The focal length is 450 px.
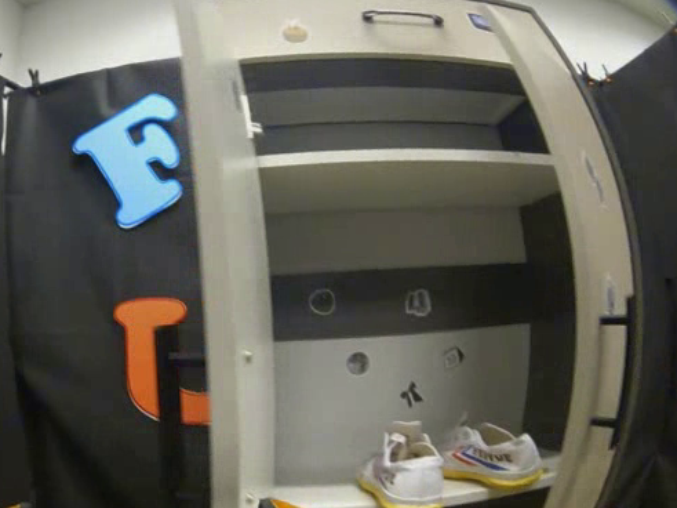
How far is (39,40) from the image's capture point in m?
1.35

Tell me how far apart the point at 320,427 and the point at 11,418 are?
0.67 m

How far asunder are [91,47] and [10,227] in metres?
1.04

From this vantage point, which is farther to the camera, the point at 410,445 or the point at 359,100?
the point at 359,100

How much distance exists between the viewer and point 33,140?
87.6 cm

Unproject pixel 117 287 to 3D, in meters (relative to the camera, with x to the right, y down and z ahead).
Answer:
(-0.481, 0.079, 0.878)

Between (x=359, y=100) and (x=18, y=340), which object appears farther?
(x=18, y=340)

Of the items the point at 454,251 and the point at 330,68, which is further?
the point at 454,251

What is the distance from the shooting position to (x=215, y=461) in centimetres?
18.0

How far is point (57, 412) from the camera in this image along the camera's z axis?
0.77 metres

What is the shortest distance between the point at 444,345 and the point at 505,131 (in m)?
0.44

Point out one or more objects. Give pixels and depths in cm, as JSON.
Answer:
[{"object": "grey shoe cabinet", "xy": [400, 181], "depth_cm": 59.4}]

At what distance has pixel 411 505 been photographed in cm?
38.3

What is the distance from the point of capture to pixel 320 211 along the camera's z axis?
738 millimetres

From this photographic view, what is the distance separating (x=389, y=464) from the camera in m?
0.43

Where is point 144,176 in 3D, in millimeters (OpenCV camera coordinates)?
(-432, -216, 936)

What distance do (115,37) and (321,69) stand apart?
1.33 m

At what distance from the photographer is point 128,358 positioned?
2.774 ft
